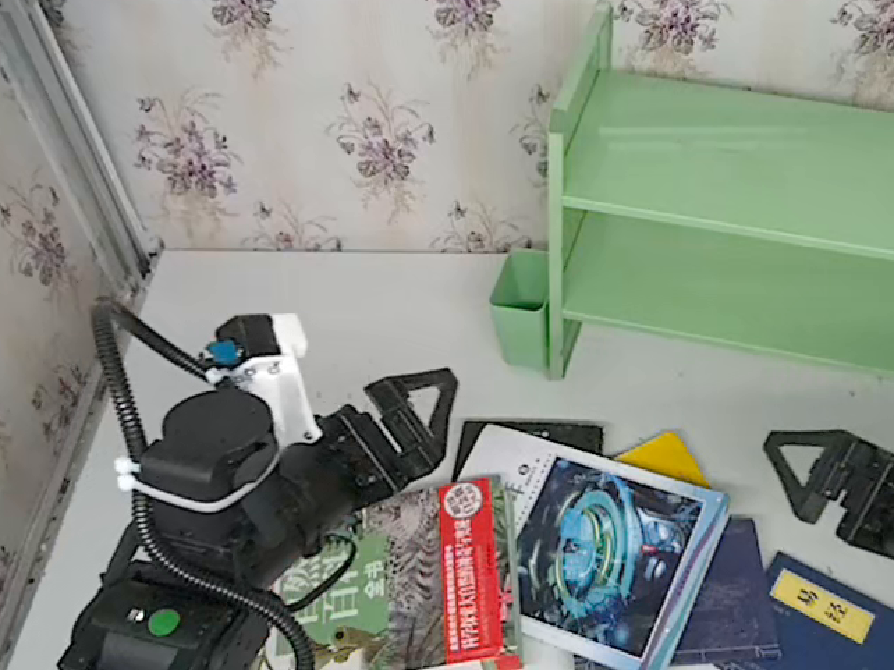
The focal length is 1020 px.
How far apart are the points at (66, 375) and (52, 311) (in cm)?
7.2
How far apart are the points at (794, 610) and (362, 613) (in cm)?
38.8
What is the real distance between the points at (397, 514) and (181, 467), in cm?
44.0
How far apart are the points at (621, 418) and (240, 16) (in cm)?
58.8
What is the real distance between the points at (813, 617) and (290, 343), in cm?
53.9
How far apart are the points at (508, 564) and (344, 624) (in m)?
0.151
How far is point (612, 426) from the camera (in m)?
1.064
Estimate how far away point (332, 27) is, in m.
1.088
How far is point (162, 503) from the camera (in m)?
0.527
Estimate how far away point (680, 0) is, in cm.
107.4
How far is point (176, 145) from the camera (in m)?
1.183
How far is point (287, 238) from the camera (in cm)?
125.7
